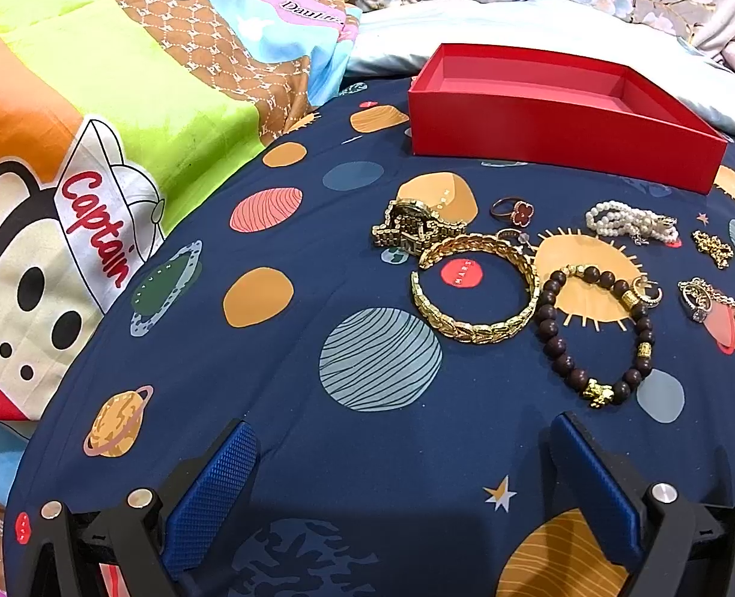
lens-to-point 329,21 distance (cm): 46
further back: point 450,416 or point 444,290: point 444,290
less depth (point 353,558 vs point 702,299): point 353,558
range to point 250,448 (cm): 11
